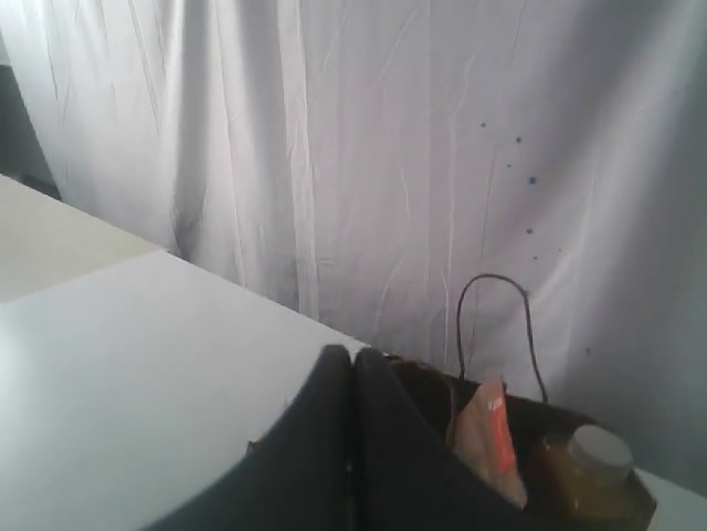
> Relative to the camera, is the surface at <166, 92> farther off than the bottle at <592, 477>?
yes
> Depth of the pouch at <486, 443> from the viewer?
about 381 mm
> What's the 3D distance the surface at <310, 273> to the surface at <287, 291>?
about 108 mm
